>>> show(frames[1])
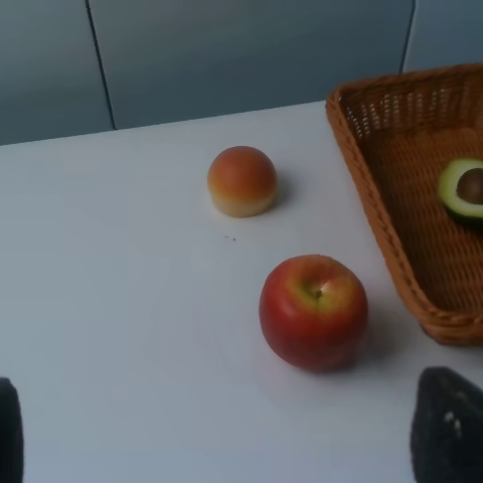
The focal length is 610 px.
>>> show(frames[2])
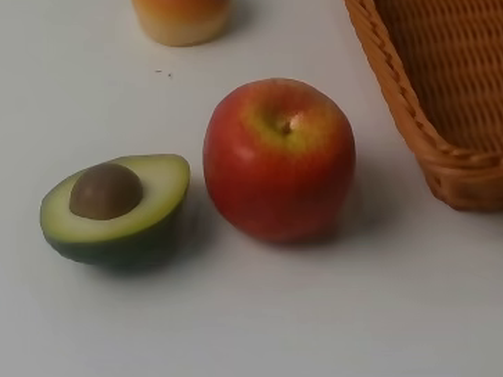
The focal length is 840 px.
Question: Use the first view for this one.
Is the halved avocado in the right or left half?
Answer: right

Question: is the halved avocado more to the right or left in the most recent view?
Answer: left

